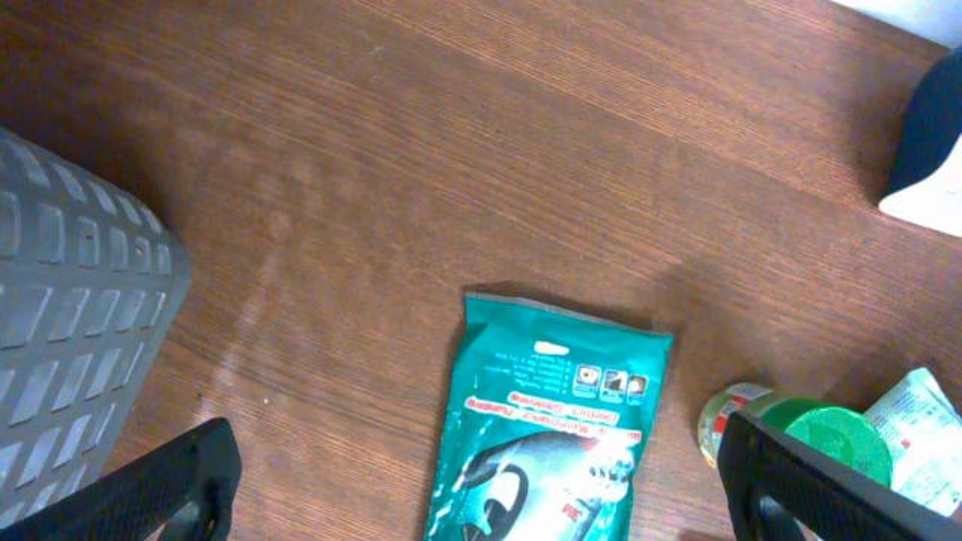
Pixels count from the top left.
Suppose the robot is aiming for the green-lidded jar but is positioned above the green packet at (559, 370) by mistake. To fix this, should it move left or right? Right
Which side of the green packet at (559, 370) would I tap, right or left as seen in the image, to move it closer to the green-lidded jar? Left
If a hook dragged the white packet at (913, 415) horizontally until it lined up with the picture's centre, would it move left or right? Left
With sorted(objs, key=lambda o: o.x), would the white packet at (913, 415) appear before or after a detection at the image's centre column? After
